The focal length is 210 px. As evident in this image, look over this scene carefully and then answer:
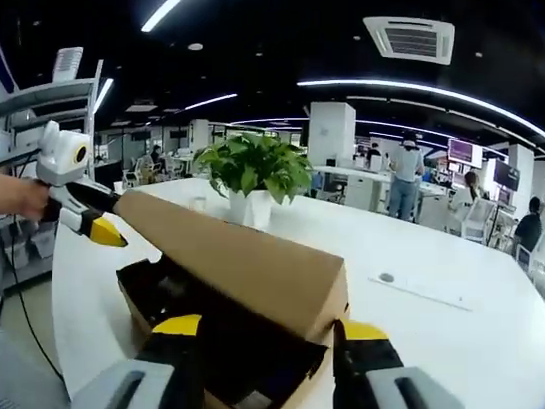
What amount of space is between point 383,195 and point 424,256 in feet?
10.018

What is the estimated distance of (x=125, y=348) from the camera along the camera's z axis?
0.195 m

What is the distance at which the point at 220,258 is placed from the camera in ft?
0.399

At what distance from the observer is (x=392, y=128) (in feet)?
17.583

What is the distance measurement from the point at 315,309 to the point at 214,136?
660.0 centimetres

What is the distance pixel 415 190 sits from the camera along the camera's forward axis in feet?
7.499

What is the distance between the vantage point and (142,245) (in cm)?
51.2

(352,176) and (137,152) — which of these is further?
(137,152)

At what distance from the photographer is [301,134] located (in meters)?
5.806

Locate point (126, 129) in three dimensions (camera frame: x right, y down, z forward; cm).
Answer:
(-451.8, -245.2, 514.5)

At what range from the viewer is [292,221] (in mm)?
771

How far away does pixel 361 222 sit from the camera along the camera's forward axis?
2.649 feet

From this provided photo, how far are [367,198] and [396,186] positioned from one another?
1.956 ft

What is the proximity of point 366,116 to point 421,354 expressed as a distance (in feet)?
21.825

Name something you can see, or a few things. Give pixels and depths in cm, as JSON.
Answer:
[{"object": "shoe box", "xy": [240, 301], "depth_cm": 9.4}]

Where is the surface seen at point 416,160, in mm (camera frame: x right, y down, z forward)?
(1781, -581, 2143)

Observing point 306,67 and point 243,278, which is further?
point 306,67

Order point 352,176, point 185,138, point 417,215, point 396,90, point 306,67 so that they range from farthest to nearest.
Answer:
1. point 185,138
2. point 396,90
3. point 306,67
4. point 352,176
5. point 417,215
